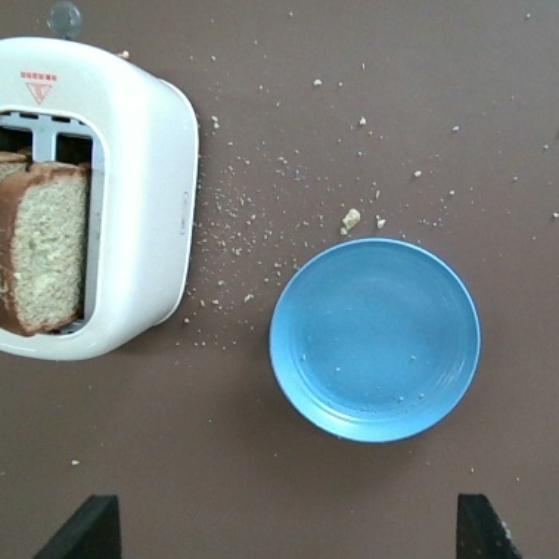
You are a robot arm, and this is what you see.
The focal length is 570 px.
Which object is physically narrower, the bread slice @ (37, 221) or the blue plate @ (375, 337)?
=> The bread slice.
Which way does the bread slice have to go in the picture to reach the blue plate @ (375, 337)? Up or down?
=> Down.
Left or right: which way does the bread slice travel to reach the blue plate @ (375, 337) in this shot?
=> Right.
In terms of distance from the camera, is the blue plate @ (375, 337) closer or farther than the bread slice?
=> Farther.
